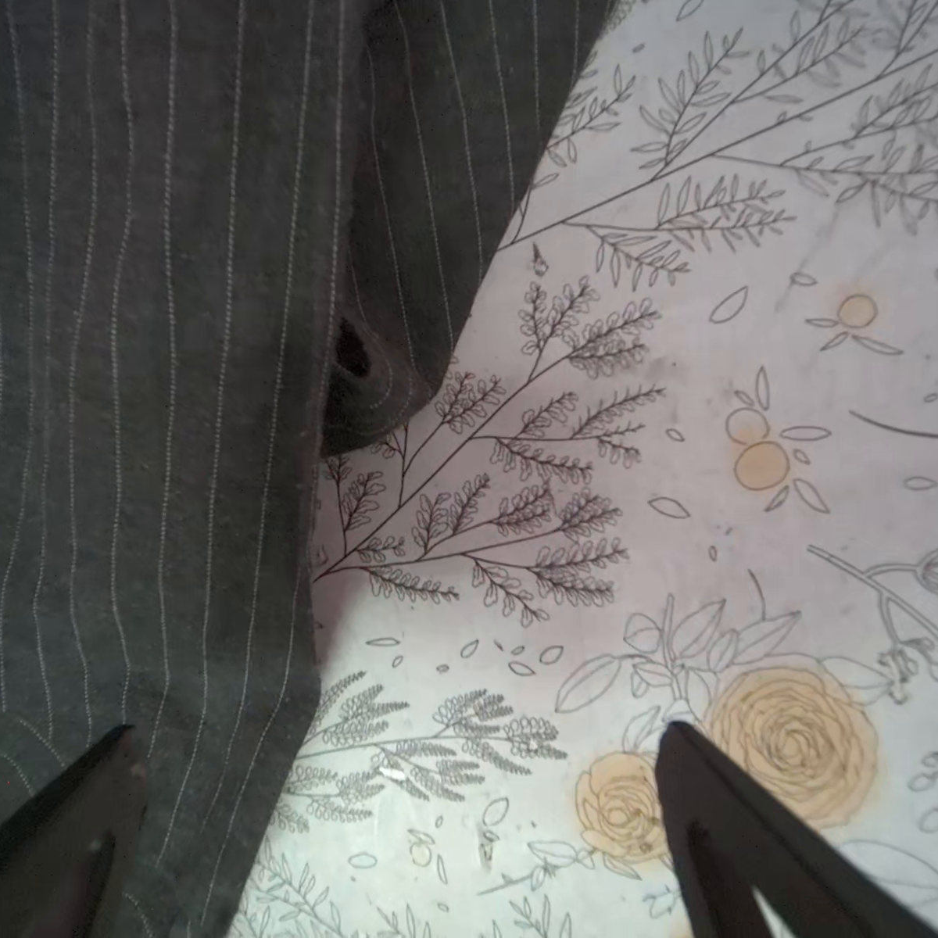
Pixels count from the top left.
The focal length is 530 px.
Left or right: where is the dark charcoal pinstriped shirt at 48,245 relative to the jaws? Answer in a sentence.
To reach the dark charcoal pinstriped shirt at 48,245, the hand has to go left.
how much further forward from the gripper tips to the dark charcoal pinstriped shirt at 48,245
(Unit: centimetres) Answer in a sentence.
The remaining forward travel before the fingers are even with the dark charcoal pinstriped shirt at 48,245 is 6.0cm.
Which way, up or down in the wrist camera picture, should the jaws move so they point straight at the dark charcoal pinstriped shirt at 48,245? Answer in a sentence.
As shown by the wrist cam, the gripper reaches the dark charcoal pinstriped shirt at 48,245 in aim by moving up.
